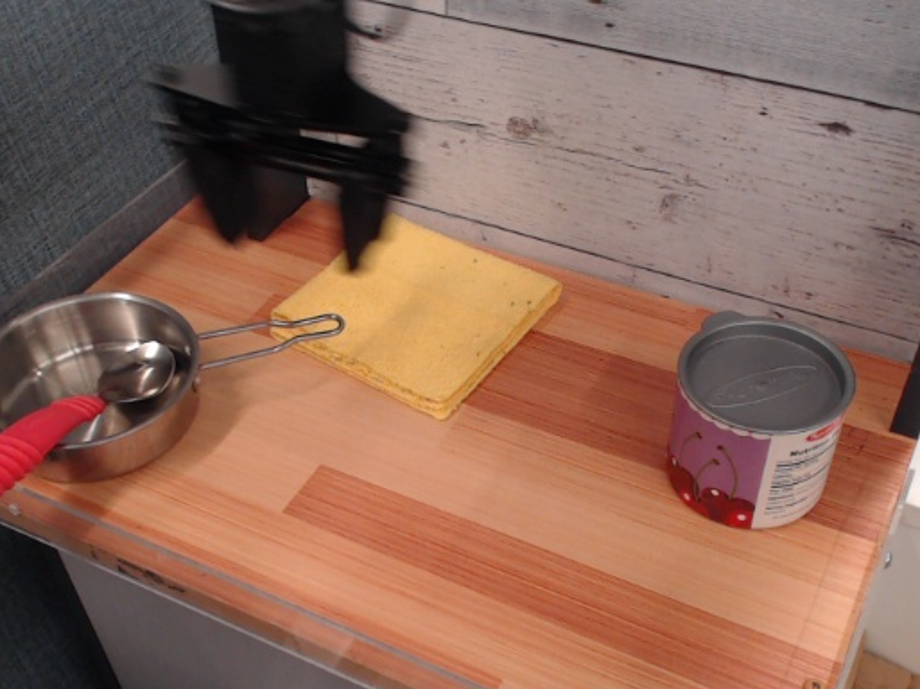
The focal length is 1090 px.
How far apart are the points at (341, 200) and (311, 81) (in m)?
0.042
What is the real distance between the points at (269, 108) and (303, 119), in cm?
1.2
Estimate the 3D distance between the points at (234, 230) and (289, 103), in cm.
7.9
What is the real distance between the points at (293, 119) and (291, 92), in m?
0.011
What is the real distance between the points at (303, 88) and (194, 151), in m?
0.054
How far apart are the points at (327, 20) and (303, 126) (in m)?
0.038
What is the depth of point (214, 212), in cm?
42.9
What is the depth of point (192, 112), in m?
0.406
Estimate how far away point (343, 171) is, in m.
0.390
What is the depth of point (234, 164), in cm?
43.1
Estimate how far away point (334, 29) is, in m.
0.391
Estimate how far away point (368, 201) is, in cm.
39.7
